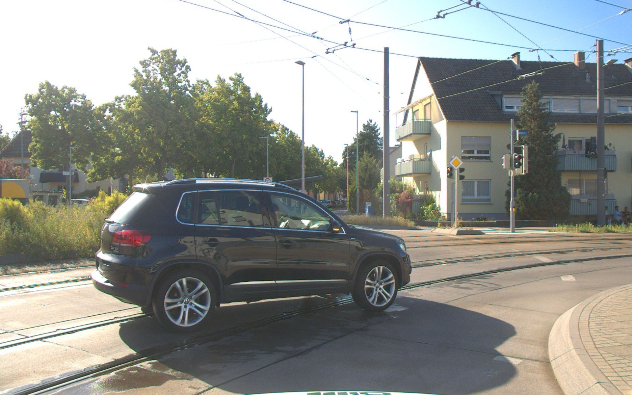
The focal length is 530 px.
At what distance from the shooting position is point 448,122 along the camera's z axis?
35.5 m

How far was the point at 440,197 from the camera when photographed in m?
36.9

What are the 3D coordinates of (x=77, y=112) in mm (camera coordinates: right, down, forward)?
(-20560, -6607, 44911)

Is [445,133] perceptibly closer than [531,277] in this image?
No

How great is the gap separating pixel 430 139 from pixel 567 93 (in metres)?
9.69

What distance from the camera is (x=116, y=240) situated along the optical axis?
18.3 ft

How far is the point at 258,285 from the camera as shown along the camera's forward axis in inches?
247

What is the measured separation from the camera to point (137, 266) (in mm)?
5741

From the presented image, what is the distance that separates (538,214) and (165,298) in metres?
29.5

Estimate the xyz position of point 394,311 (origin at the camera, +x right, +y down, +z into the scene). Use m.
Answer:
(0.98, 1.50, 7.10)

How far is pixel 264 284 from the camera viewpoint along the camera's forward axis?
20.7 feet

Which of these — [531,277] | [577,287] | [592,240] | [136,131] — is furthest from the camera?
[136,131]

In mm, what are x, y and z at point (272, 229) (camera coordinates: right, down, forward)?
(-596, 409, 6437)

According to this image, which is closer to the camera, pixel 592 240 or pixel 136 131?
pixel 592 240

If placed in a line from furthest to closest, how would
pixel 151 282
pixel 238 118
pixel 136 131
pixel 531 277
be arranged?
pixel 238 118 > pixel 136 131 > pixel 531 277 > pixel 151 282

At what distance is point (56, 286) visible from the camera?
8861 mm

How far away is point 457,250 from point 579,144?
88.8 ft

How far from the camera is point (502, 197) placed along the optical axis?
35964 millimetres

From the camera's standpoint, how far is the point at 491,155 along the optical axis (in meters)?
36.0

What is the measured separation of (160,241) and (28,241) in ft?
25.6

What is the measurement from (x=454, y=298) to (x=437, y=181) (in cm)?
3014

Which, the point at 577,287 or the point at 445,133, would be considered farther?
the point at 445,133

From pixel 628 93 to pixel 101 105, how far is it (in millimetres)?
40450
